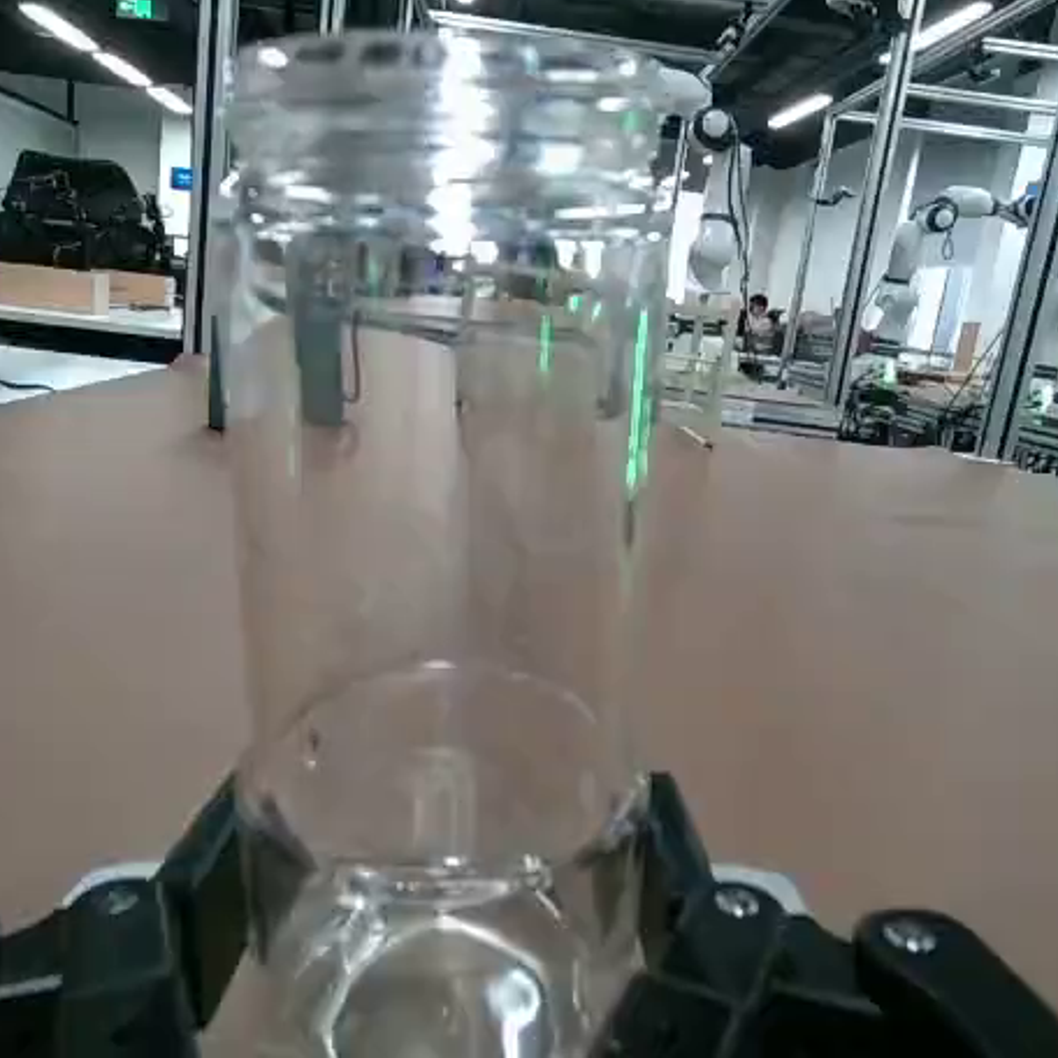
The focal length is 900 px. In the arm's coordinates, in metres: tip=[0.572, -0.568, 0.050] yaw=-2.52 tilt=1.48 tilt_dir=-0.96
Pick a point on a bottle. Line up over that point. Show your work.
Bottle: pixel (444, 479)
Where the gripper would land: below the picture
Error right in the picture ≈ -0.005 m
Error up in the picture ≈ -0.030 m, after correcting for the viewing angle (in raw pixels, the point is above the landing spot)
Picture right, in the arm's axes = (cos(yaw), sin(yaw)) = (cos(-2.52), sin(-2.52)) = (-0.813, -0.582)
Picture up, in the arm's axes = (-sin(yaw), cos(yaw)) = (0.582, -0.813)
Move = error right * picture right + error up * picture up = -0.005 * (-0.813, -0.582) + (-0.030) * (0.582, -0.813) = (-0.013, 0.027) m
Target = tip + move = (0.572, -0.568) + (-0.013, 0.027) = (0.559, -0.541) m
Distance to move = sqrt((-0.013)^2 + 0.027^2) = 0.030 m
Lined up before the move (within 0.02 m)? 0.030 >= 0.02, so no
